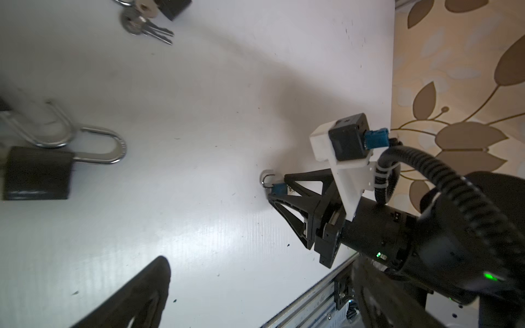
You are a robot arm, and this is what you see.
If the robot visits the small silver key @ 135,23 first and then the black-bodied padlock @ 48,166, which way does it travel between them, left or right?
Left.

Which of the black-bodied padlock or the small silver key @ 135,23 sits with a smaller gap to the image's lower border?
The black-bodied padlock.

If the black-bodied padlock and the small silver key @ 135,23 traded places in a tray, with the black-bodied padlock moving to where the small silver key @ 135,23 is, which way in the image would the black-bodied padlock move, right or left?
Right.

If you cropped rows off the bottom of the photo one at a time, which of the black-bodied padlock or the small silver key @ 135,23 would disappear first?
The black-bodied padlock.

